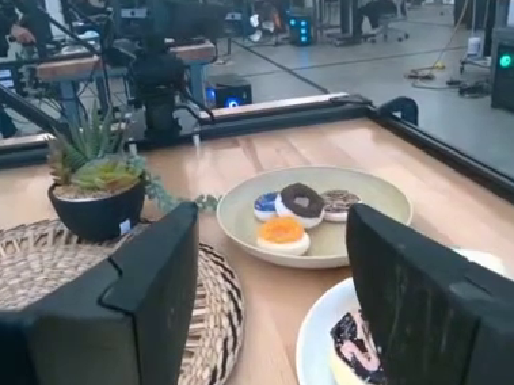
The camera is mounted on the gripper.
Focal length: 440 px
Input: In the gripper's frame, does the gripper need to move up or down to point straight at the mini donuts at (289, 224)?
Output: down
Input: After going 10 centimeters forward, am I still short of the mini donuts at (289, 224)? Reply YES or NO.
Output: YES
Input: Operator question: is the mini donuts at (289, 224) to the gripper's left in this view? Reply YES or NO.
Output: NO
